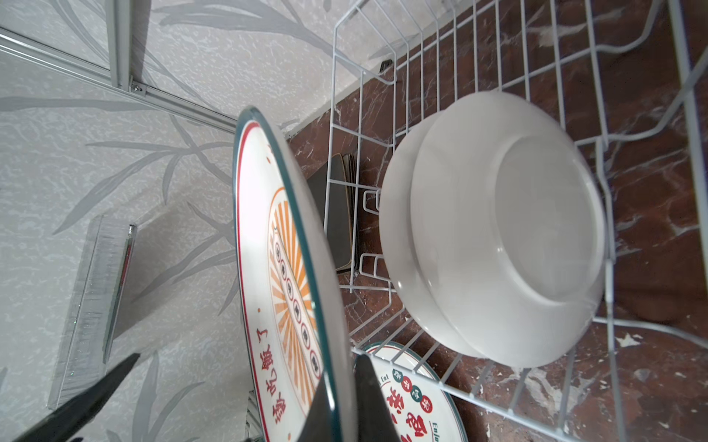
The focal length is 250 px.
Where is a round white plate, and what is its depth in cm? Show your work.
Location: (507, 217)
Opposite edges: (506, 93), (509, 365)
Size in the image = √((509 − 506)² + (365 − 93)²) = 272 px
Actual size ≈ 18.6 cm
Depth = focal length × actual size ÷ size in the image = 250 × 18.6 ÷ 272 = 17.1 cm
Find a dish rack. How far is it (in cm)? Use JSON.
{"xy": [446, 30], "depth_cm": 37.8}
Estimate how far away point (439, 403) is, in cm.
30.7
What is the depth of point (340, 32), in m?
0.46
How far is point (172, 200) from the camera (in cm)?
65.1
